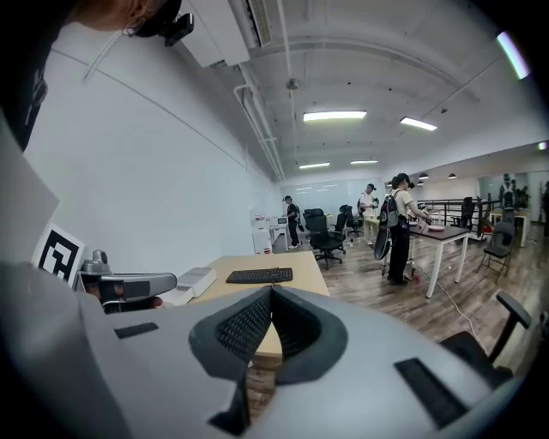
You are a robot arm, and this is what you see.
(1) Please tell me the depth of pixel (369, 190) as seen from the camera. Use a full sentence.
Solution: The distance between the camera and pixel (369, 190) comes out to 303 cm.
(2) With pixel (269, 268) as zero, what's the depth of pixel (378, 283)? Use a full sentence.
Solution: The distance from the camera to pixel (378, 283) exceeds that to pixel (269, 268) by 53 cm.
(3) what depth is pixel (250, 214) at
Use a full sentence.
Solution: Seen from the camera, pixel (250, 214) lies at a depth of 247 cm.
